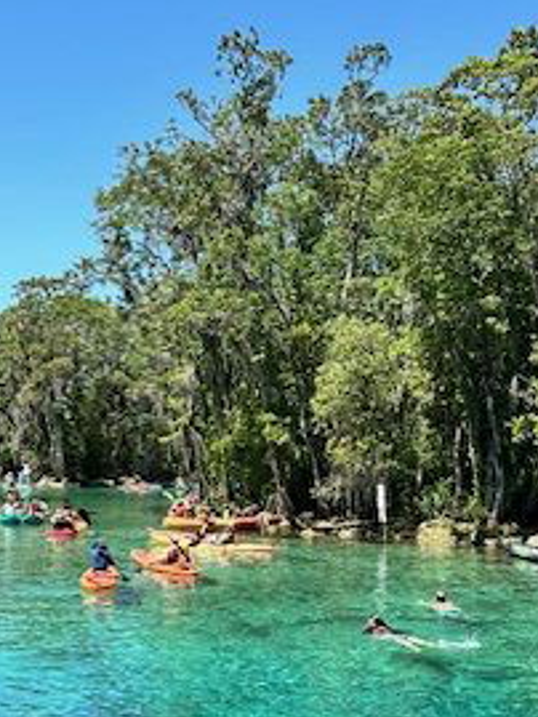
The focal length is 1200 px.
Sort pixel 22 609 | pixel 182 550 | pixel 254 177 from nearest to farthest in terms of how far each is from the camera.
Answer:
pixel 22 609 → pixel 182 550 → pixel 254 177

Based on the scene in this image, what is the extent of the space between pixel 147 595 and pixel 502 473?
20029 millimetres

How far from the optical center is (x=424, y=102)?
161ft

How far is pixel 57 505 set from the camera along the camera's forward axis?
67.9 metres

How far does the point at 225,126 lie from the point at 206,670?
35.6m

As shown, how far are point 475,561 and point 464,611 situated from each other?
11408mm

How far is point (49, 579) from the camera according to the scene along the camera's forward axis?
113 feet

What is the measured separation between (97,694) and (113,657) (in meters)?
3.47

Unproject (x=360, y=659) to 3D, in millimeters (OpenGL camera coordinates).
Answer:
(1761, -5753, -22702)

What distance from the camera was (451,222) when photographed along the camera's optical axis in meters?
44.0

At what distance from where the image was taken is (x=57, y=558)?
4016 centimetres

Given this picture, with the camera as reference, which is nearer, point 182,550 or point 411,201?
point 182,550

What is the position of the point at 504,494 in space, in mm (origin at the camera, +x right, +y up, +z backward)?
(9132, -5344, -47357)

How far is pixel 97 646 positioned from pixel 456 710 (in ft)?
26.8

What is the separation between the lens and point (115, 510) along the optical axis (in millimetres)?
64390

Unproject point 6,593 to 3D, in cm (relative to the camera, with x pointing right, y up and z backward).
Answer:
(-707, -631, -3149)

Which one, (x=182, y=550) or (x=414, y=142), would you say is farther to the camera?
(x=414, y=142)

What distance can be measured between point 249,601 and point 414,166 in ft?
65.0

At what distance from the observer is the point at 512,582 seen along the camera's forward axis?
3463 centimetres

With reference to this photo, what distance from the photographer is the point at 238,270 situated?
5180 cm

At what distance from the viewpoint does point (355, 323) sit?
159 ft

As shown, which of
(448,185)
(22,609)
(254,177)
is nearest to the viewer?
(22,609)

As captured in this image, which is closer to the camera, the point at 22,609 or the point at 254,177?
the point at 22,609
